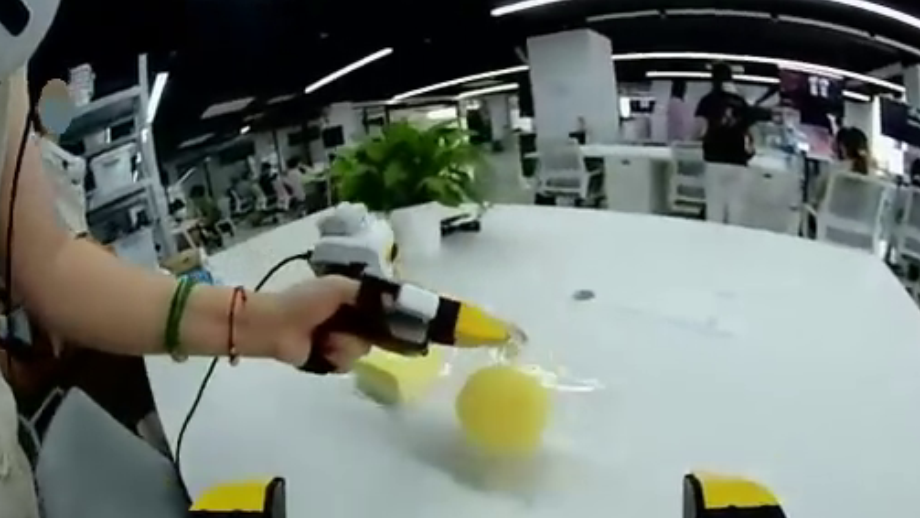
**Can I get the width of the round yellow block at x=503, y=401? A rough figure will do.**
3 inches

**In terms of depth, which comes first from the camera: the round yellow block at x=503, y=401 or the plant at x=414, y=163?**
The round yellow block

